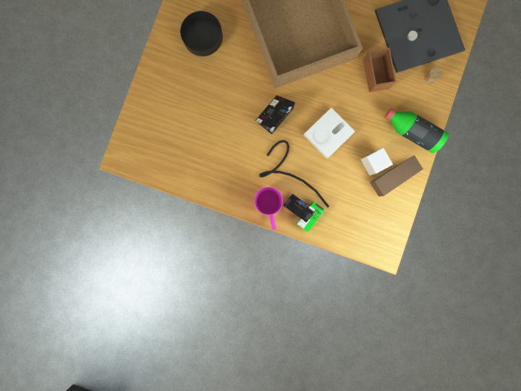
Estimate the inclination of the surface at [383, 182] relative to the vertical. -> 76 deg
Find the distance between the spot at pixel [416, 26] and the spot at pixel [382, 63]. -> 5.4 inches
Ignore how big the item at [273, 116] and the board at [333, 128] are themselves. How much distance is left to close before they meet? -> 2.7 inches
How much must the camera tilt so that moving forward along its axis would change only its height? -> 2 deg
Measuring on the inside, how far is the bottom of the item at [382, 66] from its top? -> 1.7 inches
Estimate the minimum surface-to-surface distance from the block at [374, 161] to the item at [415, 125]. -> 2.5 inches
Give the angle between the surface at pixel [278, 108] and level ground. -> 40 deg
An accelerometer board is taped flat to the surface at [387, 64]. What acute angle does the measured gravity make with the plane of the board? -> 2 deg
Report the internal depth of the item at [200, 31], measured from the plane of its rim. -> 1.0 inches
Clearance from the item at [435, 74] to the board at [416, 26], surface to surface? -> 1.0 inches
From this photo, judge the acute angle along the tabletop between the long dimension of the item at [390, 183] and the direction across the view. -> 31 deg
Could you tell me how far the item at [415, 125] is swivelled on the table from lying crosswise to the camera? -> 31 deg
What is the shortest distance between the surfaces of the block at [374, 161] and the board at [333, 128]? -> 2.6 inches
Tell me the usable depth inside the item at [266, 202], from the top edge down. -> 2.4 inches
